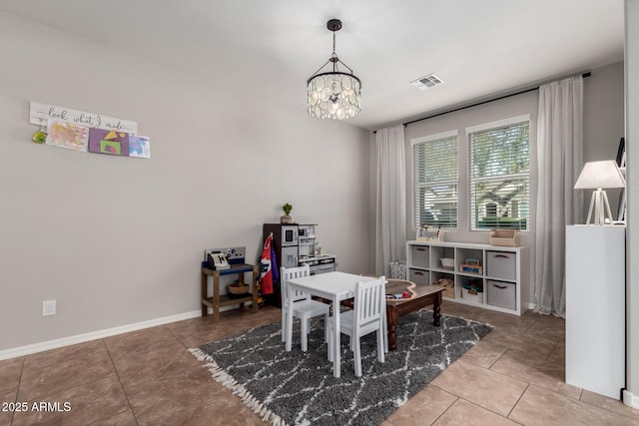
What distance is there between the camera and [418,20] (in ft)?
8.60

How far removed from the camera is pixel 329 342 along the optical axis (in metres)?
2.44

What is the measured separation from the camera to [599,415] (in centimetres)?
180

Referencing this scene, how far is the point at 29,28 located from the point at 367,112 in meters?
3.99

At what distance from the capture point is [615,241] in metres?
1.99

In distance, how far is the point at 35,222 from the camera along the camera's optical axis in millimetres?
2664

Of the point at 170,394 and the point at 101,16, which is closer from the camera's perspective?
the point at 170,394

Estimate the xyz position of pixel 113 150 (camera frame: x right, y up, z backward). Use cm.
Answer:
(-207, 63, -304)

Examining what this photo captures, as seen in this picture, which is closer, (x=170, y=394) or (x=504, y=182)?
(x=170, y=394)

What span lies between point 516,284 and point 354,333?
2.56m

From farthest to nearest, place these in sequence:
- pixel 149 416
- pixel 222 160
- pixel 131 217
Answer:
pixel 222 160 > pixel 131 217 > pixel 149 416

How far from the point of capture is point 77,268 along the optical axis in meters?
2.85

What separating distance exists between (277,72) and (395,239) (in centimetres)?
325

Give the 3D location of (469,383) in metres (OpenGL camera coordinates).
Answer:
(1.07, -1.21, -2.14)

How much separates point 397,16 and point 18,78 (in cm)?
331

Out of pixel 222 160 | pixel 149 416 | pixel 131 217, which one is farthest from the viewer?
pixel 222 160

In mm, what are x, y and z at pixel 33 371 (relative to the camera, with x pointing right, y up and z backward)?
(-2195, -1218, -2316)

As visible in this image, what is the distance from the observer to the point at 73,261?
2.83 metres

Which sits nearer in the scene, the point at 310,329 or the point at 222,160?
the point at 310,329

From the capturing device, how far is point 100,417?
1.79 meters

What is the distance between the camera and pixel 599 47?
301 cm

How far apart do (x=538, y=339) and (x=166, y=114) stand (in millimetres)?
4524

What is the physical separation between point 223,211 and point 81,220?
143cm
